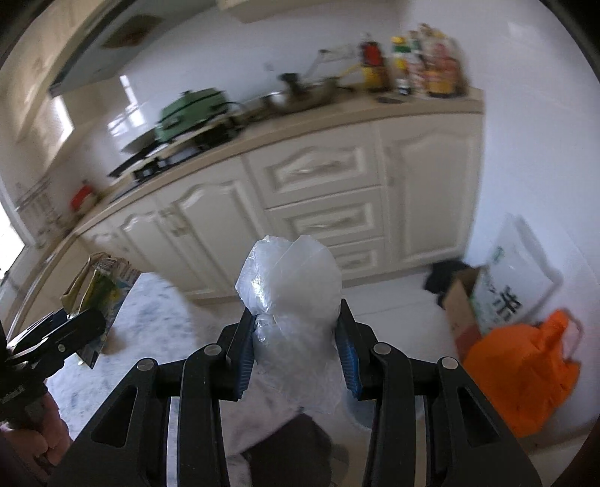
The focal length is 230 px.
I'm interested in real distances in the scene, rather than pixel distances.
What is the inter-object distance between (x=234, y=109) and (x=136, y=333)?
39.99 inches

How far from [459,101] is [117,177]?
1.387m

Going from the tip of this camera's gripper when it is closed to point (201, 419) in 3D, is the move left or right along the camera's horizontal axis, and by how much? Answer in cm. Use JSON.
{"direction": "left", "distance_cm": 2.6}

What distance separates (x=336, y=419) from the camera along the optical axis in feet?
2.151

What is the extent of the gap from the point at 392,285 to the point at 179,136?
3.655ft

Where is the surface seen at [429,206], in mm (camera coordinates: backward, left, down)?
(-733, -489, -145)

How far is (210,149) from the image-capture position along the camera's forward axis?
0.714 meters

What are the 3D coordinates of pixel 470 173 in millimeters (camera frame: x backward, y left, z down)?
(-617, -622, -258)

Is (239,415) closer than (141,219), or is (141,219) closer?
(239,415)

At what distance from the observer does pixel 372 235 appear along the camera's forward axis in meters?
0.843

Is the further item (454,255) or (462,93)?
(454,255)

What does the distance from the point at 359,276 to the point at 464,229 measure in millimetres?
519

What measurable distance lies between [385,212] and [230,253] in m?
0.627

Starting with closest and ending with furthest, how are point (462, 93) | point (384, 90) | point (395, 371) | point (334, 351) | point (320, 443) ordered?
point (395, 371) → point (334, 351) → point (320, 443) → point (462, 93) → point (384, 90)

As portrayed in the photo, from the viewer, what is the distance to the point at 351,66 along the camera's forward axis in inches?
33.16

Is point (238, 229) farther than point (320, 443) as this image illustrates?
Yes

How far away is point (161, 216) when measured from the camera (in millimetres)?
820

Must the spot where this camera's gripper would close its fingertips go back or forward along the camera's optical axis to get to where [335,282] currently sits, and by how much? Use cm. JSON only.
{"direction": "back", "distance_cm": 2.1}

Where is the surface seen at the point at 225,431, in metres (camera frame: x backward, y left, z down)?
(-0.188, 0.078, 0.208)

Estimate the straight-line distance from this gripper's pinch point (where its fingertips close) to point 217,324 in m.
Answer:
0.258

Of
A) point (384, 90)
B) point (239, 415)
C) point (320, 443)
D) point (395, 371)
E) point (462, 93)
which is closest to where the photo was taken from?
point (395, 371)

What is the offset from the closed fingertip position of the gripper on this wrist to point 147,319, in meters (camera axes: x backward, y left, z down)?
(-0.179, 0.240, 0.084)

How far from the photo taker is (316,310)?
0.330 feet

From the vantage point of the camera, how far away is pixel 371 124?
1.849ft

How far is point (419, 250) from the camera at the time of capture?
2.886ft

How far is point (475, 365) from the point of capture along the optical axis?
36.8 centimetres

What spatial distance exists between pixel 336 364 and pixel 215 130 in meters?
0.971
